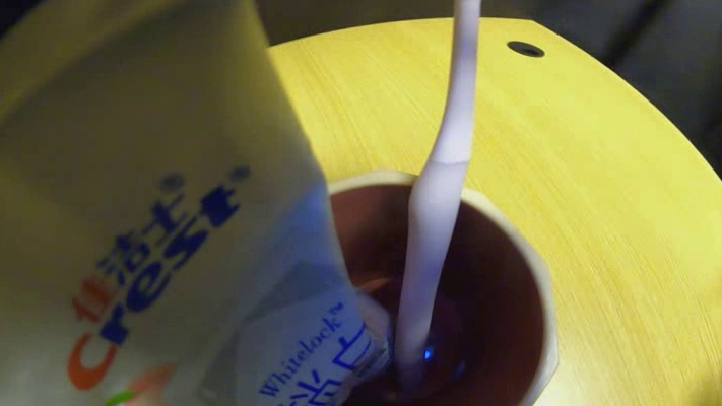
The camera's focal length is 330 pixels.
**Camera-to-toothbrush at (446, 168) range in millimetres? Digits only.**
84

**please estimate depth for point (346, 48)
(Unit: millimetres) Digits only.**
375

**How far off is the pale wooden tabletop at (639, 230) from whoever took this picture in millimetres? Digits only.**
205

**Quick sanity check: point (594, 188) more than 400 mm out from the camera? Yes or no?**
no

